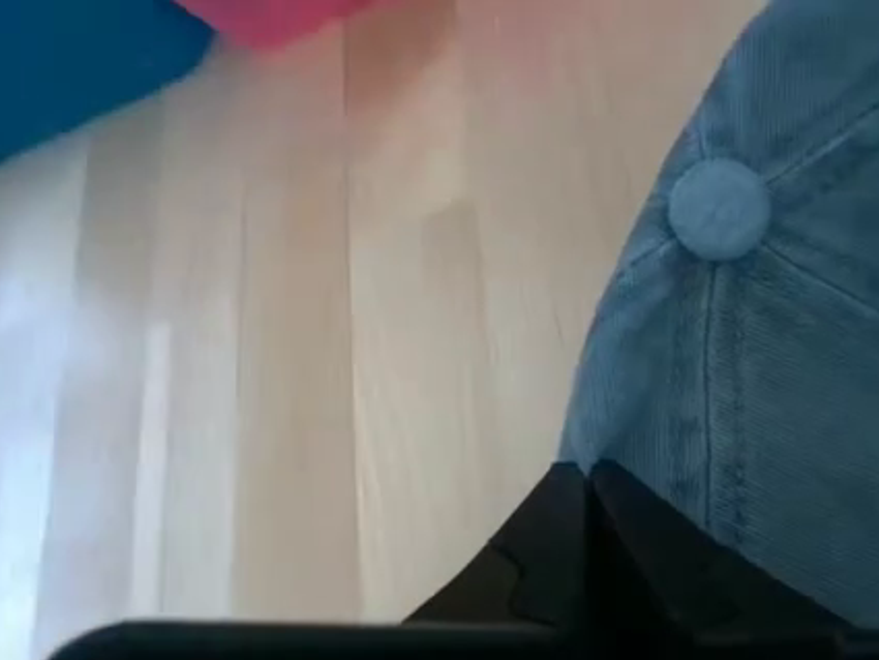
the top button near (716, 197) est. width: 0.020 meters
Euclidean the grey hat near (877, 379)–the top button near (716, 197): 0.045 meters
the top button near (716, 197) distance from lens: 0.126 meters
